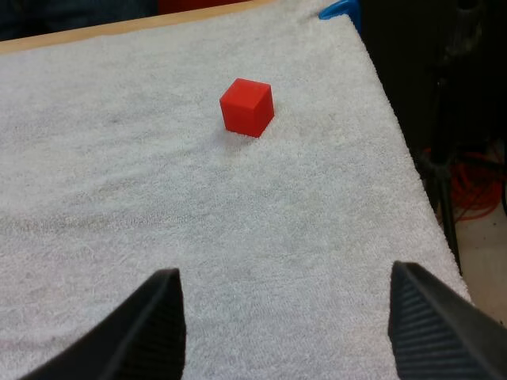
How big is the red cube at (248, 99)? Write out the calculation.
Physical size: about 5.5 cm
Opposite edges: (241, 134), (252, 80)
Size in the image = sqrt((252 - 241)^2 + (134 - 80)^2) = 55 px
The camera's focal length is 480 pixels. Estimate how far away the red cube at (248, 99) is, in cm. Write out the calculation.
Distance from the camera = focal length * physical size / size in the image = 480 * 5.5 / 55 = 48.0 cm
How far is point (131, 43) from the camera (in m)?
0.647
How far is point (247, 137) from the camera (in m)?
0.498
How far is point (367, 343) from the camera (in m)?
0.338
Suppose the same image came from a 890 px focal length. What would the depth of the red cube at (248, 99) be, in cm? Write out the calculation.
Distance from the camera = focal length * physical size / size in the image = 890 * 5.5 / 55 = 89.0 cm
